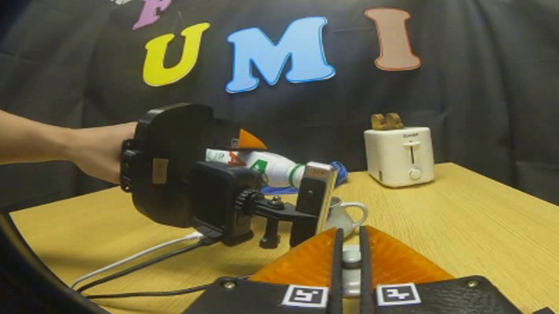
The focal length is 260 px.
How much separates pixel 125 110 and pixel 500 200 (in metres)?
1.300

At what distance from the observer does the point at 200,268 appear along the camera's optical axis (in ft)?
0.899

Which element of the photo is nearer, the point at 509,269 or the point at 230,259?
the point at 509,269

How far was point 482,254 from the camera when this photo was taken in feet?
0.587

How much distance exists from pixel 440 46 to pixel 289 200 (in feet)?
2.299

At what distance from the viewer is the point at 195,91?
86.4 cm

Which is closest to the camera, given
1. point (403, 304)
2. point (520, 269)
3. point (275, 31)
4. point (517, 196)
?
point (403, 304)

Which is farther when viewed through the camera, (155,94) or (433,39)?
(155,94)

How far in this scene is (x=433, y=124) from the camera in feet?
2.134

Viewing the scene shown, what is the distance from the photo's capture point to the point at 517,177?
458 mm

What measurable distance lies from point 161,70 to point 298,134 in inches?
25.75

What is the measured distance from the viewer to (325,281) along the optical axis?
0.090 m

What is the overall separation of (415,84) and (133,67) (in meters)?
1.164

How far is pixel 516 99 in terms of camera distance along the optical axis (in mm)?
424

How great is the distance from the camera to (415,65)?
63.6cm

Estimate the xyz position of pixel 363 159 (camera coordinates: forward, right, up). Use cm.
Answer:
(73.4, 25.8, -1.0)

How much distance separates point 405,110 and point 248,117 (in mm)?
505

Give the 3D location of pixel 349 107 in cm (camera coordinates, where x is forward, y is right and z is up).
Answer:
(71.6, 20.9, 17.0)

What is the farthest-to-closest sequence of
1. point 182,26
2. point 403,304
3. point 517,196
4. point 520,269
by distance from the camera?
point 182,26
point 517,196
point 520,269
point 403,304

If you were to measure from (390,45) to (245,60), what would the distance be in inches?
19.37

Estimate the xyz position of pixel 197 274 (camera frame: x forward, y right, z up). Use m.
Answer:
(0.260, -0.107, -0.161)

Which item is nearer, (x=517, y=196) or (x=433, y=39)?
(x=517, y=196)

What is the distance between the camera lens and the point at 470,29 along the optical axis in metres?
0.493
